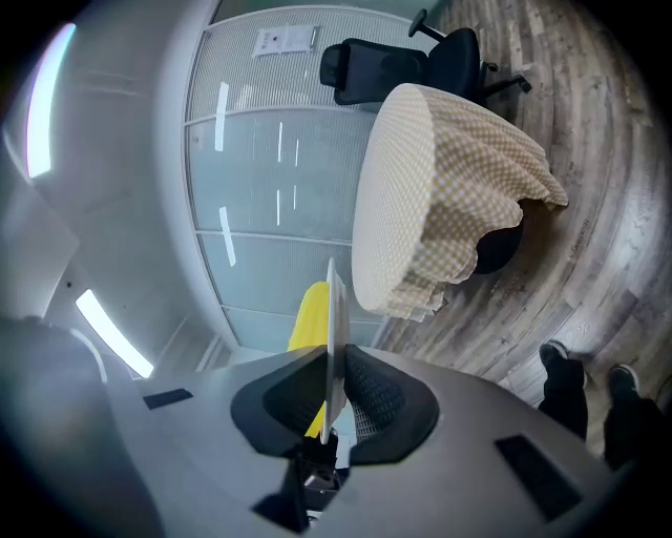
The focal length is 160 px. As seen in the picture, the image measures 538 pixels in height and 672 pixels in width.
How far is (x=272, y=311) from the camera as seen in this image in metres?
1.836

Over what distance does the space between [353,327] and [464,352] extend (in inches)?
55.86

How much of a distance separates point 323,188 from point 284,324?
66.77 inches

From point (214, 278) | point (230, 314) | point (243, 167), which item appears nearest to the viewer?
point (243, 167)

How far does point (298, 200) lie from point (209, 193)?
0.811 meters

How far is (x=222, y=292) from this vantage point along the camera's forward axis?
1650 millimetres

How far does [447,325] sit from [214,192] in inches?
84.82

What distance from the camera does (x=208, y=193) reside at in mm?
1081

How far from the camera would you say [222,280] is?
1553 millimetres

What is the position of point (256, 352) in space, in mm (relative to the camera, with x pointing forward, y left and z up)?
(2384, 1385, -1464)

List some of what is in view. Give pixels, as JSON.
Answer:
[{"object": "corn", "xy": [307, 315]}, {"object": "plate", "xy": [334, 336]}]

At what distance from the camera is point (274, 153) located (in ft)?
3.248

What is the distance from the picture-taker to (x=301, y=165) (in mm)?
1055

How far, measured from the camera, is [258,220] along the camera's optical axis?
125.6 centimetres

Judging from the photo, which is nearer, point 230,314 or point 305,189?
point 305,189

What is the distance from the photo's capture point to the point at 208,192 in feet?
3.535

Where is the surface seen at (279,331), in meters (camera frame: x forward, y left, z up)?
(2.061, 0.798, -0.890)

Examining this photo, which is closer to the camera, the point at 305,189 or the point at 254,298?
the point at 305,189
